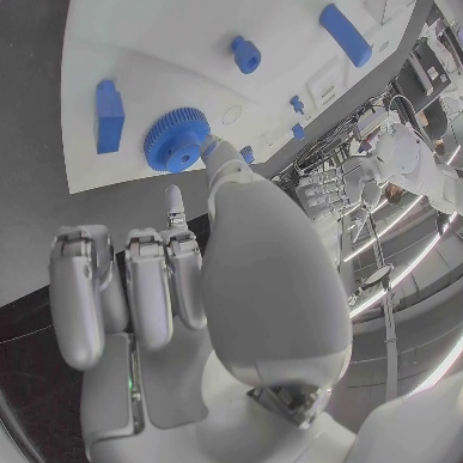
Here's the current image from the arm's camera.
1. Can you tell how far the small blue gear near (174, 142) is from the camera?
11.7 cm.
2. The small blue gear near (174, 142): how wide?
5.5 cm.
